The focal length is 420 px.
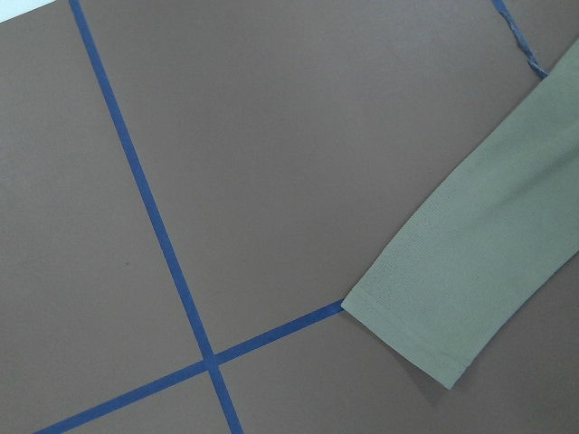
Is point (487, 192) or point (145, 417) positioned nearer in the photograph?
point (145, 417)

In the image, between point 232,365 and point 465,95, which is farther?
point 465,95

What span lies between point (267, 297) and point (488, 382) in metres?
0.214

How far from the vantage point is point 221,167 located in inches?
16.06

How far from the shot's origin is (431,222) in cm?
39.7

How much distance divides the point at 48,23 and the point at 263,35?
22.3cm

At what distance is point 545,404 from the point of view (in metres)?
0.373

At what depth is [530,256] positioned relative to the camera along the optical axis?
0.392 m

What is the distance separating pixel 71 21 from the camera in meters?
0.432

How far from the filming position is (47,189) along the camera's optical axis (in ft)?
1.330

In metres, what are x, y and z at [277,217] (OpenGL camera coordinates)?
(-0.012, 0.002, -0.400)

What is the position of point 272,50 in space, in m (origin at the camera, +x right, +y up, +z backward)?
(-0.017, 0.171, -0.426)

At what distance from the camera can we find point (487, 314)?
0.385m

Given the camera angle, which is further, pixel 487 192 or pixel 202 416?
pixel 487 192

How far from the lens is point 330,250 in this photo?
0.396m

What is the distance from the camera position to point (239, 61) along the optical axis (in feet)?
1.390

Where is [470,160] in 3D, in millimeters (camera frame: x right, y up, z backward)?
(175, 57, -406)

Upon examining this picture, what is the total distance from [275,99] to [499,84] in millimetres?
224

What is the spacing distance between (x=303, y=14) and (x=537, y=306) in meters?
0.364

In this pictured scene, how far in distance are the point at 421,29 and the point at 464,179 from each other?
16.1cm

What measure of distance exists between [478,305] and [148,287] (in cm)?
30.4
